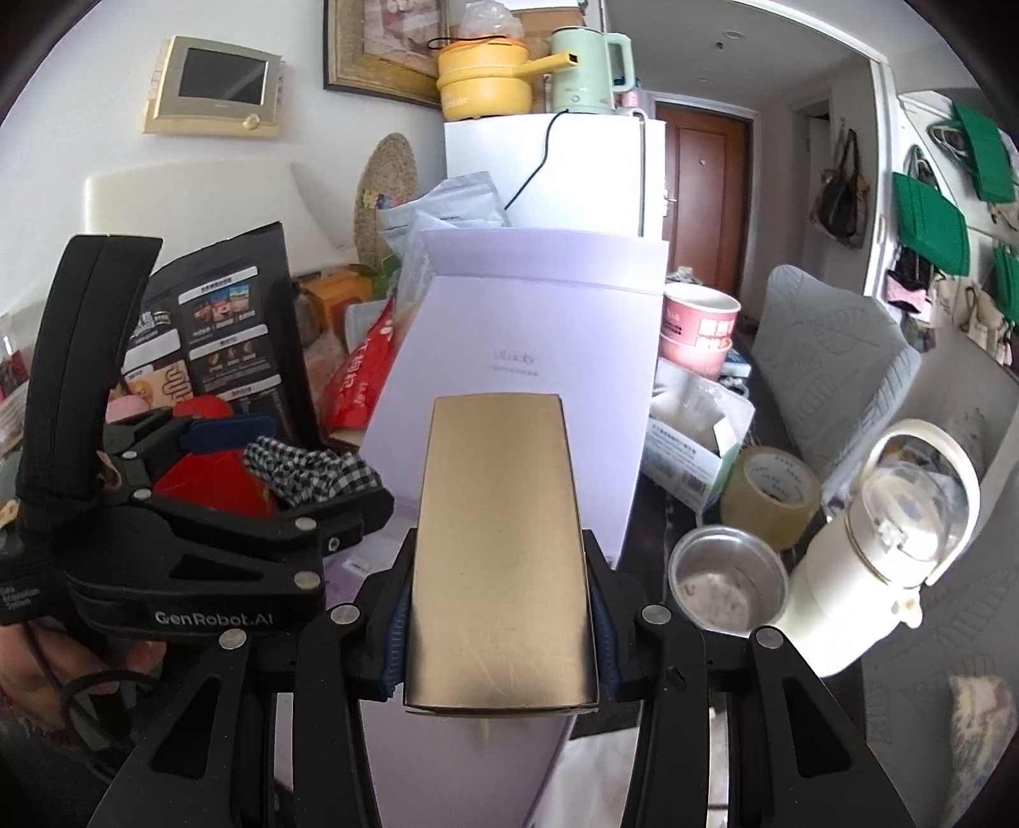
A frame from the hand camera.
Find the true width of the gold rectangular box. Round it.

0.04 m.

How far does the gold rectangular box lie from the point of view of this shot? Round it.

0.09 m.

